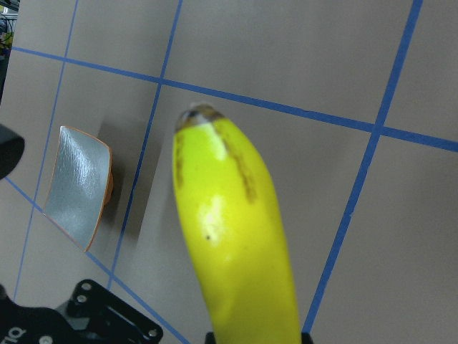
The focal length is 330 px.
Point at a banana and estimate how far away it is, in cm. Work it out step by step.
Location: (230, 215)
Endpoints: (184, 238), (281, 217)
Apparent size = sqrt((281 - 184)^2 + (238 - 217)^2) = 99 px
True size ≈ 4.1 cm
Distance from the camera = focal length * true size / apparent size = 330 * 4.1 / 99 = 13.7 cm
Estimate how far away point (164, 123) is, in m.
0.607
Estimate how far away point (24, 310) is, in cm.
21.4
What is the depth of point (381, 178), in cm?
37.4
